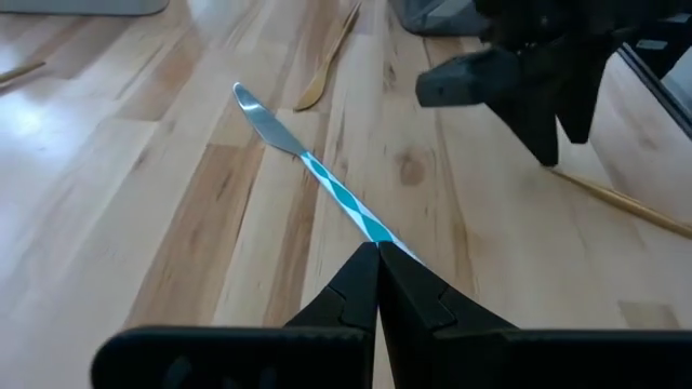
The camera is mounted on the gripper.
What depth would a depth sensor at the camera report for point (x=668, y=30)? Answer: 21.2 inches
Point (x=67, y=193) is how far from point (x=414, y=196)? Answer: 9.0 inches
From the camera's point of view, is point (x=436, y=148) more than 7.8 inches away? Yes or no? Answer: Yes
whats closer to the camera point (x=23, y=95) or point (x=217, y=339) Answer: Point (x=217, y=339)
I'd like to know how much farther point (x=414, y=196) is than point (x=223, y=309) from where the camera is. Answer: 2.3 inches
